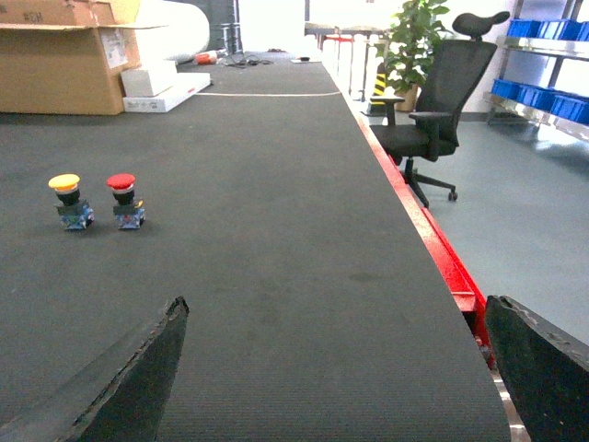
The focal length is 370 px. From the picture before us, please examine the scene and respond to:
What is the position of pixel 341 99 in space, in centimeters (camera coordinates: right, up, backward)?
(15.8, 48.6, -140.0)

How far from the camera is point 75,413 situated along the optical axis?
6.2 centimetres

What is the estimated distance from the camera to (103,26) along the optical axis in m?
1.052

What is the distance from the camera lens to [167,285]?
451 millimetres

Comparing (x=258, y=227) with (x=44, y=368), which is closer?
(x=44, y=368)

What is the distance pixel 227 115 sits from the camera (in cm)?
117.0

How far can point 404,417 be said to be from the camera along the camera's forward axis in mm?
318

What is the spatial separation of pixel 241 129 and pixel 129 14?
2.141 ft

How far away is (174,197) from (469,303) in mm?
506

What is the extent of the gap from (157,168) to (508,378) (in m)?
0.800

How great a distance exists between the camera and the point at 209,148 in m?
0.905

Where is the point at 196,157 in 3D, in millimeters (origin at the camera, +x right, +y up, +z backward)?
(-238, 164, -852)

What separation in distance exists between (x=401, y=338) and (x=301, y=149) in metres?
0.613

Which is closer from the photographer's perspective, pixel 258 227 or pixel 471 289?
pixel 471 289

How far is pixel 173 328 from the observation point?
0.296 feet

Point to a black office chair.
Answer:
(433, 110)

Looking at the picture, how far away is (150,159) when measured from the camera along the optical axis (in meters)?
0.835

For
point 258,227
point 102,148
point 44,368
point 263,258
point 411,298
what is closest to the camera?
point 44,368
